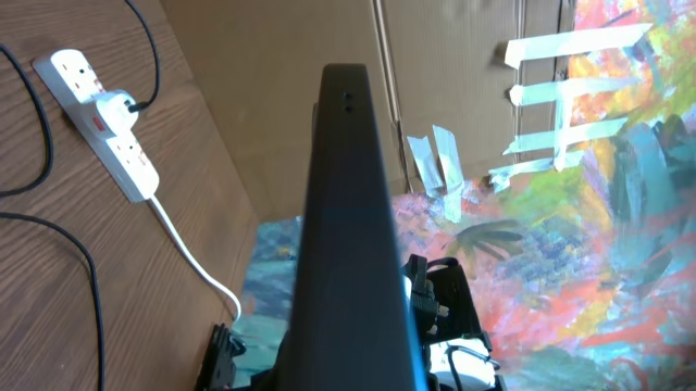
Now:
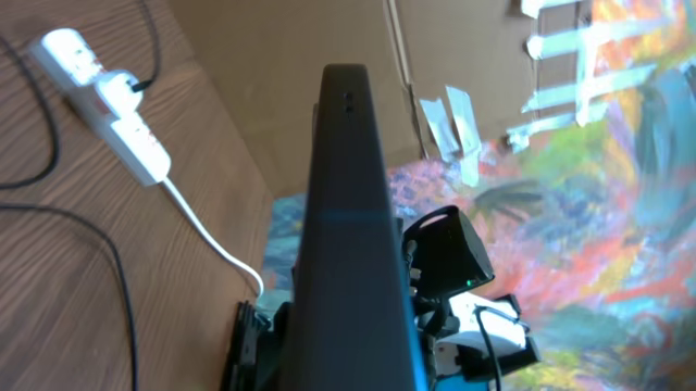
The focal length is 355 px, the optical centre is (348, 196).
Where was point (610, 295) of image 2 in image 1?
[587, 339]
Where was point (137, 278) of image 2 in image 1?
[114, 293]
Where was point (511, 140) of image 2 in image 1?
[493, 180]
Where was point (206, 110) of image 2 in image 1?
[199, 132]
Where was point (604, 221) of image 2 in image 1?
[581, 263]
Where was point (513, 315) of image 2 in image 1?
[485, 353]
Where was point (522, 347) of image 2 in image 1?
[491, 385]
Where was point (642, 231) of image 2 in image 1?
[617, 276]
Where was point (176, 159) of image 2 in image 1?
[165, 178]
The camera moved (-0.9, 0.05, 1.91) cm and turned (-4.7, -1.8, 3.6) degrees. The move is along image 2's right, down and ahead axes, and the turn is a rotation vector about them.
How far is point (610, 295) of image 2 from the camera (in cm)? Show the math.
Match in image 1: (587, 339)
Lens distortion: small
Without the rotation = (587, 339) rotated by (4.7, 1.8, -3.6) degrees = (604, 294)
Parallax in x = 604 − 610 = -6 px, too small to triangulate
Depth by eye ≈ 144.3 cm
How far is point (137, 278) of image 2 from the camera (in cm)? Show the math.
Match in image 1: (114, 293)
Lens distortion: small
Without the rotation = (114, 293) rotated by (4.7, 1.8, -3.6) degrees = (139, 274)
Parallax in y = 274 − 278 = -4 px, too small to triangulate
Depth by eye ≈ 44.3 cm
